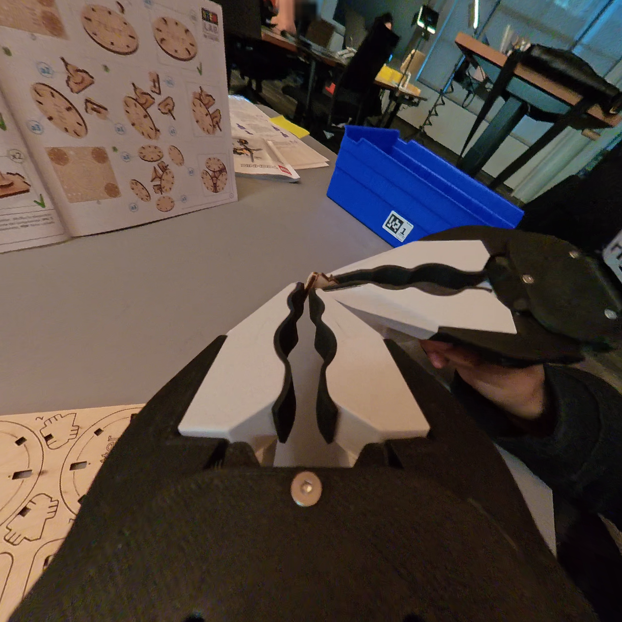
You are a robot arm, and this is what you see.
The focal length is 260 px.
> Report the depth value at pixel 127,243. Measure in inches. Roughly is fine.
9 in
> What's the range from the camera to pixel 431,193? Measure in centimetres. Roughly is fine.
34 cm
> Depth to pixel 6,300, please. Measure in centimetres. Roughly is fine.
17 cm
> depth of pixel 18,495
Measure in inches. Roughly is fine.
5 in
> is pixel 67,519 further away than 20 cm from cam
no
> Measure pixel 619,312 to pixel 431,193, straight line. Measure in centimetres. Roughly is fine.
26 cm
